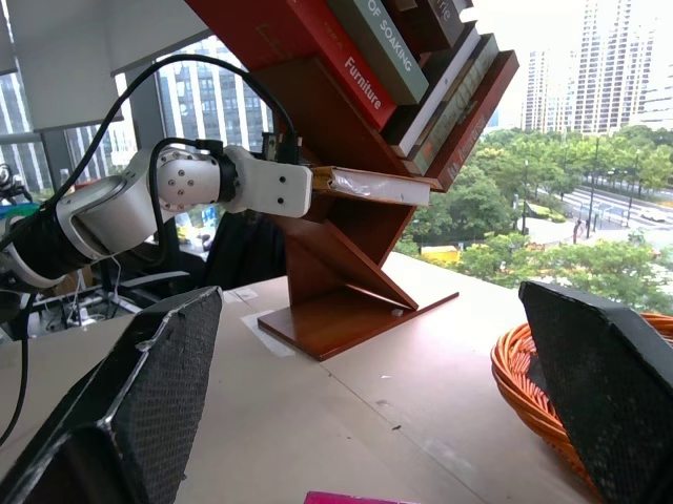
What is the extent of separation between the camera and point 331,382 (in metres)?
0.446

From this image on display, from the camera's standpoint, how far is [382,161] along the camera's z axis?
20.14 inches

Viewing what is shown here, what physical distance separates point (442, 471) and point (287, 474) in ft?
0.398

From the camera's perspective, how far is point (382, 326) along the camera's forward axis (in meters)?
0.539

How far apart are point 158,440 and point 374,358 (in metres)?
0.431

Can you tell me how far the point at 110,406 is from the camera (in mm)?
58

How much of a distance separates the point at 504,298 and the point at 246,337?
1.195 feet

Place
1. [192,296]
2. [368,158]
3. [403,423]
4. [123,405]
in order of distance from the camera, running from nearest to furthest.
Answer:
[123,405], [192,296], [403,423], [368,158]

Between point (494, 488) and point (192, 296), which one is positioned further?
point (494, 488)

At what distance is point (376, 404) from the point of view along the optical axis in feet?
1.308

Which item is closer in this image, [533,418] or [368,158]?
[533,418]

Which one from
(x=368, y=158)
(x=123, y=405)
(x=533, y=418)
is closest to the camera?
(x=123, y=405)

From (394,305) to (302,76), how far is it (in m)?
0.332

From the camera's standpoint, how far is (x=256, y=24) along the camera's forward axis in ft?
1.333

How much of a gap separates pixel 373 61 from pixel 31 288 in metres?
0.374

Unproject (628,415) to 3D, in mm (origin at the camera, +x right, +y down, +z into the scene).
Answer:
(47, 26, 64)

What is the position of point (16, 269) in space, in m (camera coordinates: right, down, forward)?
(-0.251, 0.014, 0.323)

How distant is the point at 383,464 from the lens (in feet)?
1.069

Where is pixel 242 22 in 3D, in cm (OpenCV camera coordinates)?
(-9.0, -23.2, 41.2)

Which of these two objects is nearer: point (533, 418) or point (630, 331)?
point (630, 331)

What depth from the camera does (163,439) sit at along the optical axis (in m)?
0.068

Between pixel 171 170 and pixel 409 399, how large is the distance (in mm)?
299

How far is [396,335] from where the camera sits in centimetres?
52.6
